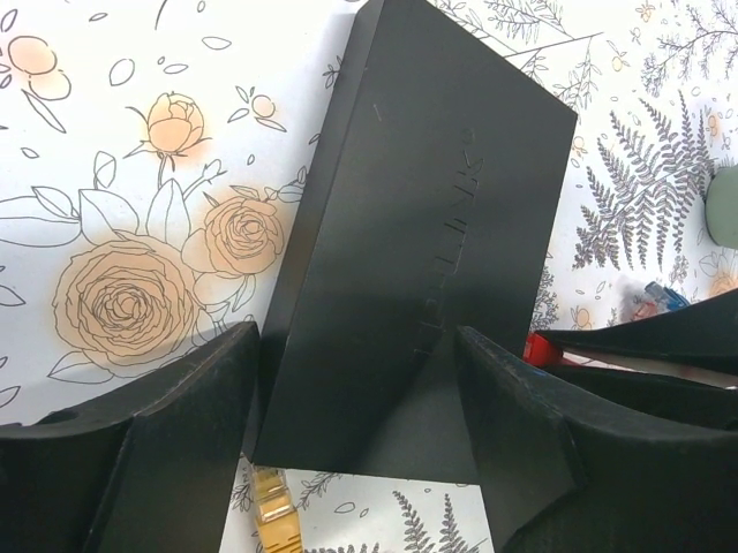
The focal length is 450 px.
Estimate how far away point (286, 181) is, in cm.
15.6
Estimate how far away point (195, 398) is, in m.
0.093
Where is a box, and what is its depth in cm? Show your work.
Location: (423, 221)
Opposite edges: (353, 473), (479, 43)
Size in the image = √((479 - 353)² + (473 - 43)²) = 448 px
True size ≈ 15.0 cm
Distance from the camera = focal length · true size / size in the image = 450 · 15.0 / 448 = 15.1 cm
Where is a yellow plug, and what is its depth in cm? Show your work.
Location: (278, 519)
Opposite edges: (256, 512), (295, 507)
Size in the image = √((295 - 256)² + (512 - 507)²) = 39 px
True size ≈ 1.3 cm
Distance from the camera = focal length · true size / size in the image = 450 · 1.3 / 39 = 15.0 cm
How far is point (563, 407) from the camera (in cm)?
8.0
